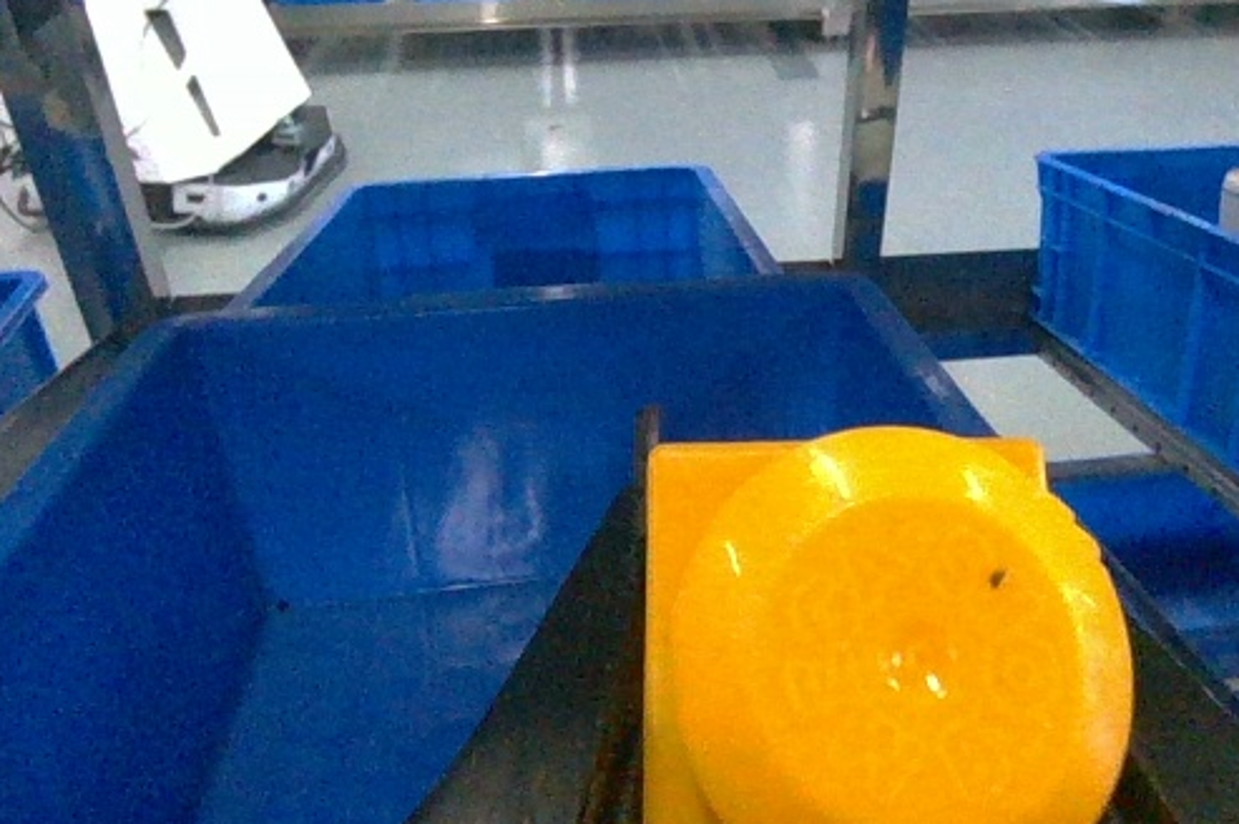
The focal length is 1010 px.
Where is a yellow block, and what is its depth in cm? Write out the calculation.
Location: (898, 666)
Endpoints: (647, 651), (1129, 651)
Apparent size = 1129 - 647 = 482 px
True size ≈ 3.1 cm
Depth = focal length · true size / apparent size = 1010 · 3.1 / 482 = 6.5 cm
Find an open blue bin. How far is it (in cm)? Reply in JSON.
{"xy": [270, 503], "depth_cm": 54.6}
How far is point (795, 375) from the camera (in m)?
0.56
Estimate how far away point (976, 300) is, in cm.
100.6
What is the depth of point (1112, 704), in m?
0.06
